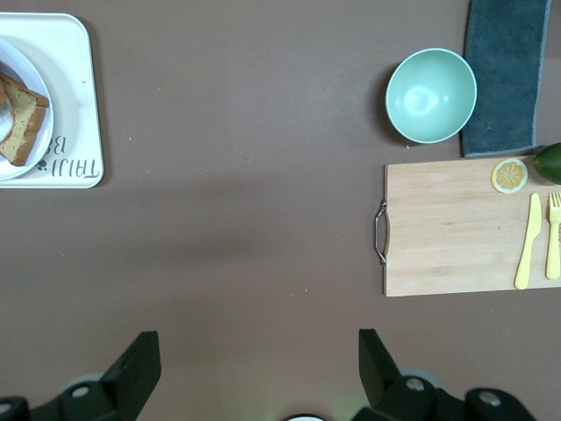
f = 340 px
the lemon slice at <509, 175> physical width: 6 centimeters
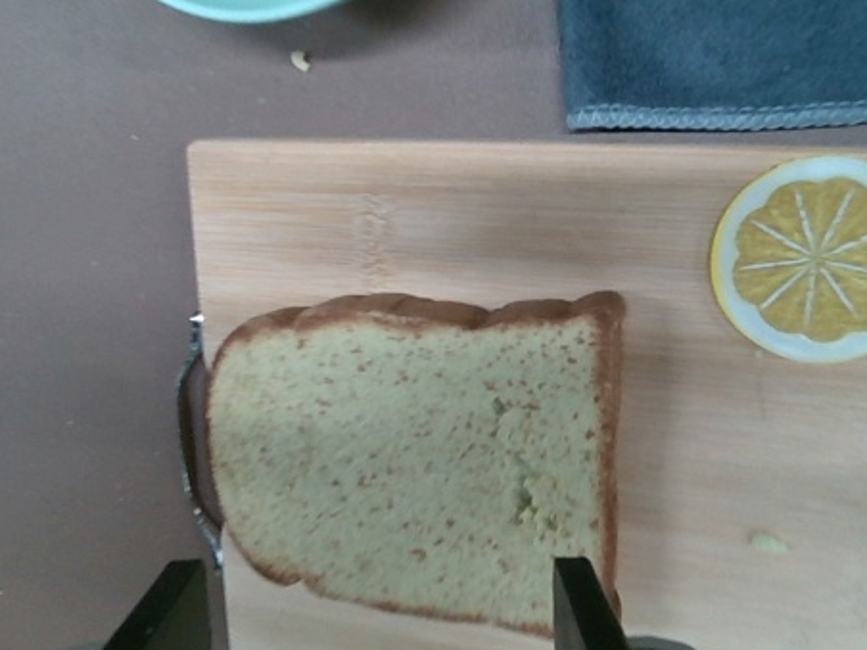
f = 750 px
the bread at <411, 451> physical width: 14 centimeters
